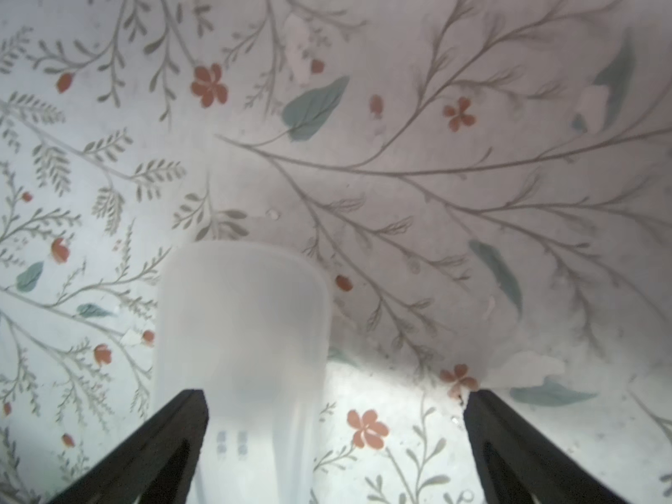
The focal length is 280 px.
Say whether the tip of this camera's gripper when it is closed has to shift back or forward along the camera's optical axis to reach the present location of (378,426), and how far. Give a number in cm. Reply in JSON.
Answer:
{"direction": "forward", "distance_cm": 3.5}

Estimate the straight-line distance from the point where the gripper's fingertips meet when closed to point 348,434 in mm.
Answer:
49

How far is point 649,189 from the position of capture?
103 mm

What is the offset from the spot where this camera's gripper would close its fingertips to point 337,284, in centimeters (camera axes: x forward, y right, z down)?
(3.1, 0.0, -3.5)

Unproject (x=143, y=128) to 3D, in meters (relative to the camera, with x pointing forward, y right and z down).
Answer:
(0.135, -0.093, -0.056)

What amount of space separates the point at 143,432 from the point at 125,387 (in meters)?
0.104

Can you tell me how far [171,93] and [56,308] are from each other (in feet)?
0.416

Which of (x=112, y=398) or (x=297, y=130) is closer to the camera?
(x=297, y=130)

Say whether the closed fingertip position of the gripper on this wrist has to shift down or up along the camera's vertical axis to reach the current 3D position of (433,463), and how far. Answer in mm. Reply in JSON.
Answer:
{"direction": "down", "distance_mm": 40}

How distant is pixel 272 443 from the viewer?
141 millimetres

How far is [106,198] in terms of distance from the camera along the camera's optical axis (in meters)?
0.143

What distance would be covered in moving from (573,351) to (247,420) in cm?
14.8

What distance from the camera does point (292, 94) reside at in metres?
0.122

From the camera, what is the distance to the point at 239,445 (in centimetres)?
14.4

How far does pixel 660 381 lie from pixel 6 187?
0.318 meters

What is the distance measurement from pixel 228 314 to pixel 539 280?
137 millimetres

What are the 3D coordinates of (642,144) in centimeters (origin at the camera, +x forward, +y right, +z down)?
(10.2, 11.2, -3.7)

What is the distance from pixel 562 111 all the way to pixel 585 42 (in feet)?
0.076

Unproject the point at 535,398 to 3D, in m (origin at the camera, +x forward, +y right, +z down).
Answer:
(0.118, 0.083, 0.057)

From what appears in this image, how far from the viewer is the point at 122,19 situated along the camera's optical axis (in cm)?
13.1

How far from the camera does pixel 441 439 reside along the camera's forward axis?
0.126 meters

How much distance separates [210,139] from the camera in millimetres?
130

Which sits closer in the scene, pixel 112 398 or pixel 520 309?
pixel 520 309

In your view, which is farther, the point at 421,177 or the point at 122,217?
the point at 122,217

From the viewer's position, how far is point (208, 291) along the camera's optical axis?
13.9 centimetres
